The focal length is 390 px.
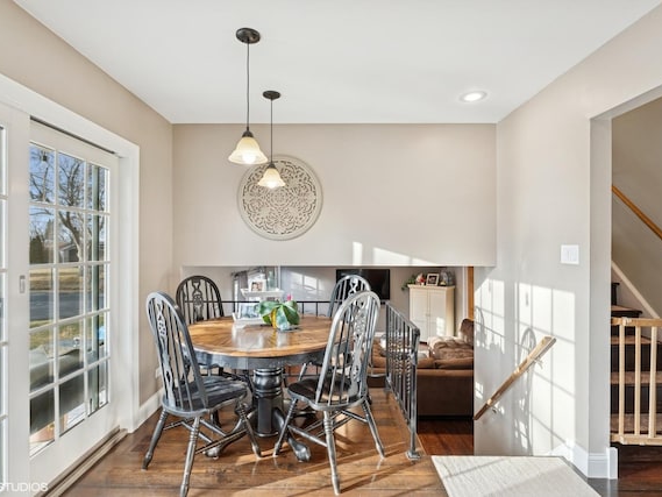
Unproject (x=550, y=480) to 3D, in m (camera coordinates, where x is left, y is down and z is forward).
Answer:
(-1.27, 1.34, 2.28)

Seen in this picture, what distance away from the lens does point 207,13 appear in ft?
6.15

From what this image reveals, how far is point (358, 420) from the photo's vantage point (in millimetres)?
2642

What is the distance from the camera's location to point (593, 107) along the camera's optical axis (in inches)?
90.0

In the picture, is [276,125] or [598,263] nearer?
[598,263]

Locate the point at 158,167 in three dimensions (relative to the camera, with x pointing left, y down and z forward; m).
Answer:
(1.44, -0.68, 3.25)

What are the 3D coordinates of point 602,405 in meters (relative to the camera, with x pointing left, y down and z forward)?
(-1.60, 0.93, 2.33)

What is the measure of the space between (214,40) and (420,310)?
7089mm

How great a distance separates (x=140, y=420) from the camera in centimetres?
280

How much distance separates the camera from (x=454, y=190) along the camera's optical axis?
3613 millimetres

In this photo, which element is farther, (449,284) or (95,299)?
(449,284)

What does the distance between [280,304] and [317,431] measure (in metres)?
0.86

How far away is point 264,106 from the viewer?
3091 millimetres

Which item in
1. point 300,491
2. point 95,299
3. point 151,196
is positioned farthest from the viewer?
point 151,196

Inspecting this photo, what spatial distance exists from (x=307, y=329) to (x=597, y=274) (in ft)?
5.89

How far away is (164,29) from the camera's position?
6.58 feet

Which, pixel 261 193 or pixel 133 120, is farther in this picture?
pixel 261 193

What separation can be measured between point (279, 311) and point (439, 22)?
1899 millimetres

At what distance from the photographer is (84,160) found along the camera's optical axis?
2371 millimetres

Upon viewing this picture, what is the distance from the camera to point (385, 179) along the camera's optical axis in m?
3.60

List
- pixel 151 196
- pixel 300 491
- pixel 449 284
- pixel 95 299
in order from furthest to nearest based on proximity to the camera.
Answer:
pixel 449 284 → pixel 151 196 → pixel 95 299 → pixel 300 491

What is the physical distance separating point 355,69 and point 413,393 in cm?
202

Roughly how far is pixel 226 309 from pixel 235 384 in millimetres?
3774
